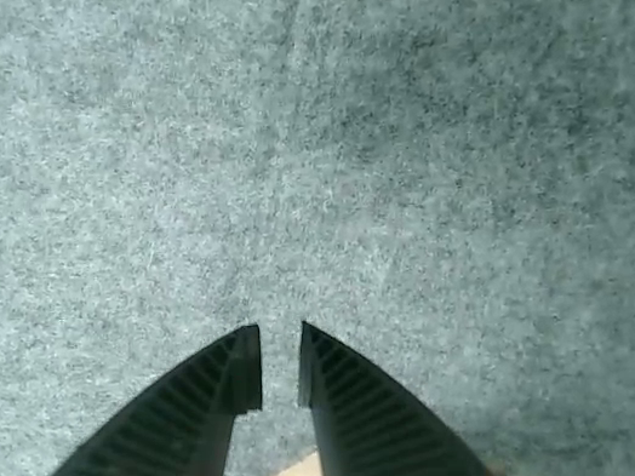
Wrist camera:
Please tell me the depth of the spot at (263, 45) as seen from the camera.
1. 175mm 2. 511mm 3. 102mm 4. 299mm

1

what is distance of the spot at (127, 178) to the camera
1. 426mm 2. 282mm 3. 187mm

3

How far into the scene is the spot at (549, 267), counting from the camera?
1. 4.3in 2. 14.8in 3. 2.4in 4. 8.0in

4

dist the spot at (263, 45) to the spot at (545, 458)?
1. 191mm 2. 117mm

1

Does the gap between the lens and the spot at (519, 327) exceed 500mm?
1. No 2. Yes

1

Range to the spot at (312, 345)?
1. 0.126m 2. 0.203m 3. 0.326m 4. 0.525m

1

